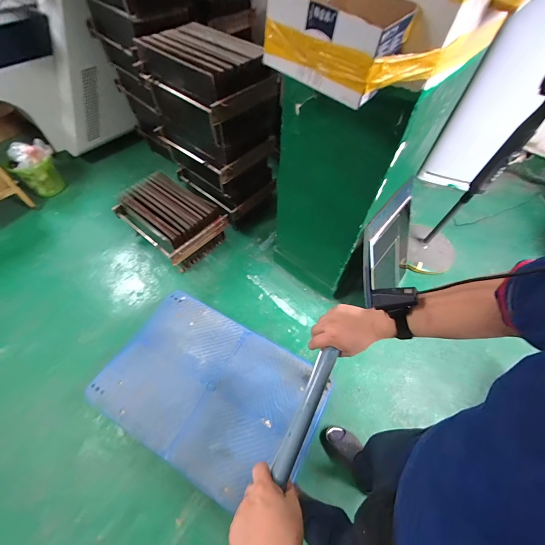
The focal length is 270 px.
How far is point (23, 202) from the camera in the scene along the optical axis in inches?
68.92

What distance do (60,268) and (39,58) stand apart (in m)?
1.309

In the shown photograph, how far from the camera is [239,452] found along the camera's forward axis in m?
0.953

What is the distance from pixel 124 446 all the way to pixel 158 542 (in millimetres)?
346

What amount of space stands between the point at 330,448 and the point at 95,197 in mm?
2234

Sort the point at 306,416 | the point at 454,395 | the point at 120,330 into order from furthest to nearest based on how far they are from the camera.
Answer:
1. the point at 120,330
2. the point at 454,395
3. the point at 306,416

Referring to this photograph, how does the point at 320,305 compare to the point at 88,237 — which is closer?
the point at 320,305

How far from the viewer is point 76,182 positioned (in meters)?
2.054

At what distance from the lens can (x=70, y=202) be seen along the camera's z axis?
195.7cm

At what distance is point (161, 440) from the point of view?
3.206ft

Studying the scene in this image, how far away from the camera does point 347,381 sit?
1284mm

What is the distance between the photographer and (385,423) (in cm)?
119.8

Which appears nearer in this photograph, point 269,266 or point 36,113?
point 269,266

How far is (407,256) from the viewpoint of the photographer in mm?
1681

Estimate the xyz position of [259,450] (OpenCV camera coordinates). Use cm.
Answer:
(-4.7, 63.9, 95.9)

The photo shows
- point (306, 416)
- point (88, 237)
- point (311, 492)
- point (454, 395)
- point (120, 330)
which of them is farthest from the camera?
point (88, 237)

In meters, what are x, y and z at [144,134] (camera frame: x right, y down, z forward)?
(-1.015, -1.099, 2.124)

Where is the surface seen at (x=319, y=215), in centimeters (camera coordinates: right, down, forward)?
(21.5, -26.1, 123.0)

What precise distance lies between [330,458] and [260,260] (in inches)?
41.77

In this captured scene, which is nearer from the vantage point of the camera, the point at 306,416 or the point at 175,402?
the point at 306,416

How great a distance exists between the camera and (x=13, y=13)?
1435mm

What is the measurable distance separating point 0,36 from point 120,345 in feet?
6.069

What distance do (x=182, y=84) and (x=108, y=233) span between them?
0.992 metres
